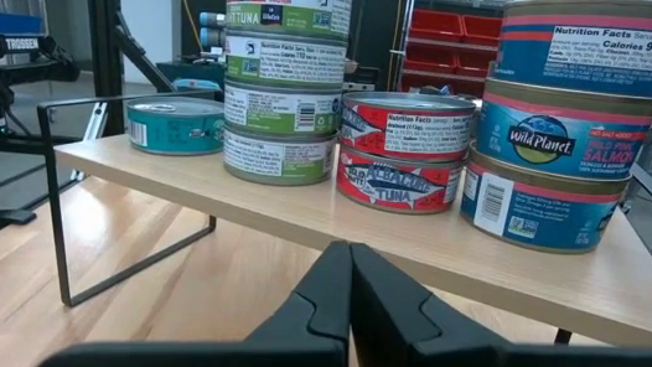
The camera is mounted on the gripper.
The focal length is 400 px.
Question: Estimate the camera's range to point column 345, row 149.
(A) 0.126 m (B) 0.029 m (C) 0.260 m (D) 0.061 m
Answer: (C) 0.260 m

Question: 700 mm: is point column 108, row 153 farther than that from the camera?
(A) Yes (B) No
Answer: (B) No

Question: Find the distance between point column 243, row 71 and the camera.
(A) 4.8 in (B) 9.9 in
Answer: (B) 9.9 in

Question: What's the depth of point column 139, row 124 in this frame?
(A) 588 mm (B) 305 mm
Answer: (B) 305 mm

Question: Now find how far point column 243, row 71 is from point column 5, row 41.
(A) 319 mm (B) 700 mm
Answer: (B) 700 mm

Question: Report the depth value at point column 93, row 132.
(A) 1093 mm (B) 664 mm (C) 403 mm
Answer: (B) 664 mm

